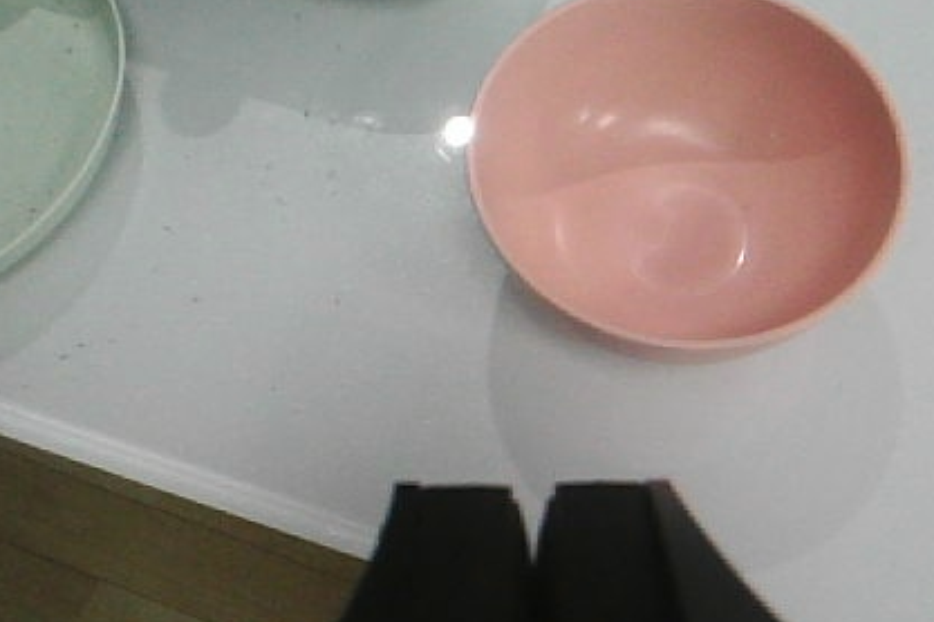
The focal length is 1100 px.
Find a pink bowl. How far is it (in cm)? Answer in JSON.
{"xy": [690, 173], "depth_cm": 39.0}
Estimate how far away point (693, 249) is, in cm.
38.1
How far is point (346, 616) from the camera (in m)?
0.09
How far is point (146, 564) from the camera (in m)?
1.11
